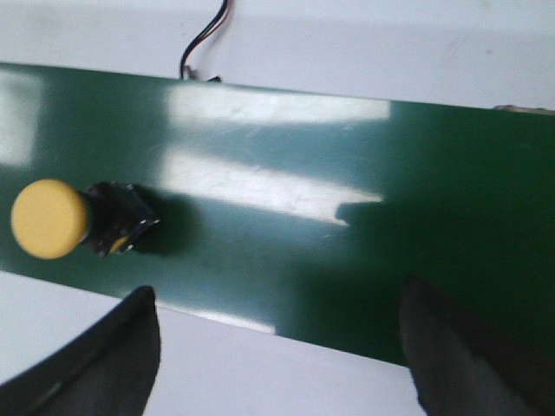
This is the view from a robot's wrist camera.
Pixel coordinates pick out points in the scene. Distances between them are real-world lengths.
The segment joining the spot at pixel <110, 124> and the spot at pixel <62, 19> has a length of 162 mm.
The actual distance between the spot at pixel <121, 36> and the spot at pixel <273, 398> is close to 314 mm.
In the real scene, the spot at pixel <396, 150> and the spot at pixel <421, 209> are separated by 35 mm, point to point.
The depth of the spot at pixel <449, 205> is 232 mm.
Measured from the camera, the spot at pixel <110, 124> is 279 mm away.
